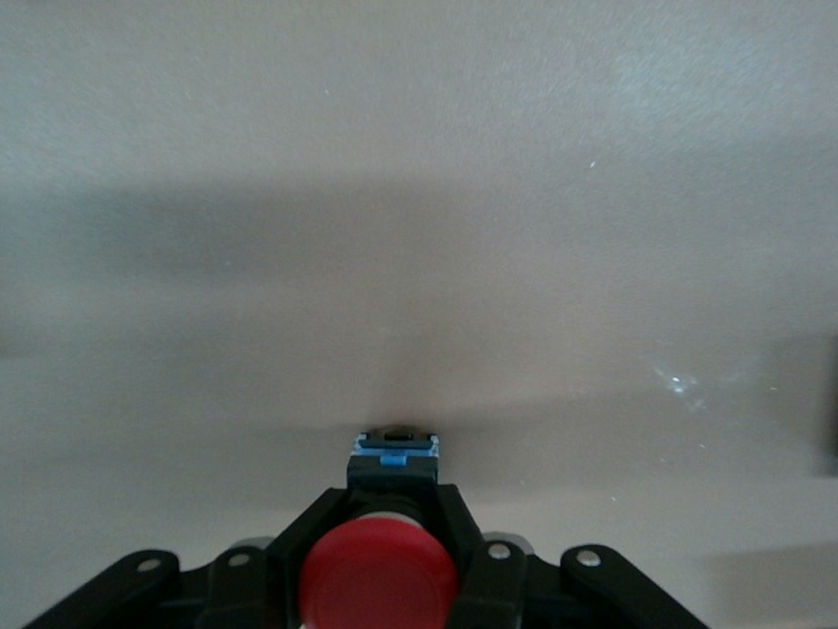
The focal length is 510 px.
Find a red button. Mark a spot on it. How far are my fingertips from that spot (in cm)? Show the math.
Where the fingertips would meet: pixel (391, 512), depth: about 16.4 cm
Red button: pixel (376, 573), depth: about 11.4 cm
Forward = object depth - fingertip depth = 11.4 - 16.4 = -5.0 cm
Right of the fingertips: about 0.0 cm
Down from the fingertips: about -0.5 cm
Straight-line distance = sqrt(forward^2 + right^2 + down^2) = sqrt((-5.0)^2 + 0.0^2 + (-0.5)^2) = 5.0 cm
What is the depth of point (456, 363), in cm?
18.4
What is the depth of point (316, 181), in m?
0.164
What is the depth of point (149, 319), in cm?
17.8
